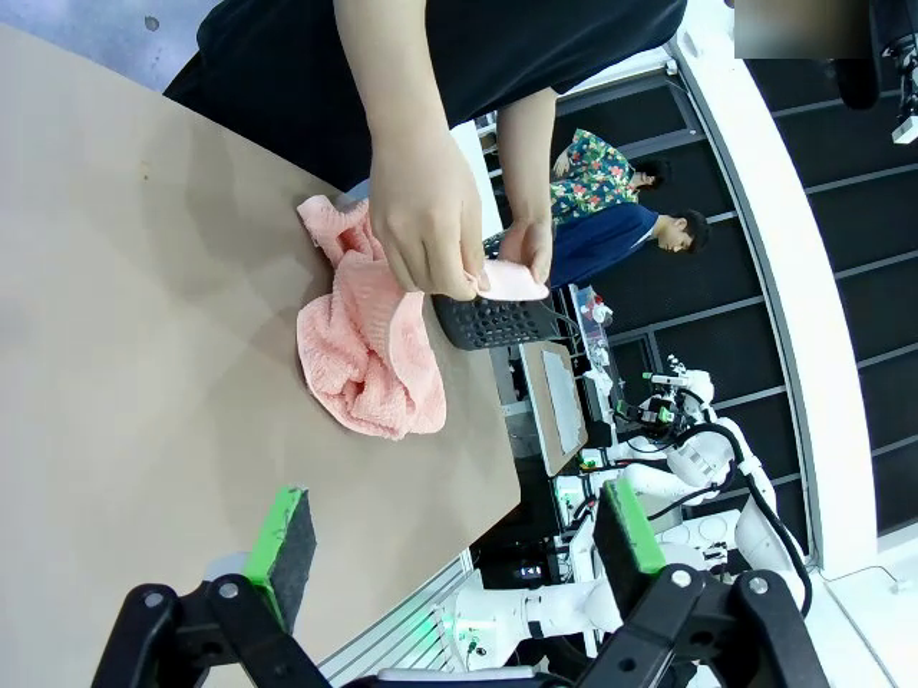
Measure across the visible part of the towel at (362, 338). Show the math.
Physical size: about 31.8 cm
Opposite edges: (334, 208), (385, 438)
Size in the image = sqrt((385 - 334)^2 + (438 - 208)^2) = 236 px
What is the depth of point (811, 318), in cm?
383.0
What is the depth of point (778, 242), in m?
3.950
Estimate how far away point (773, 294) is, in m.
4.076
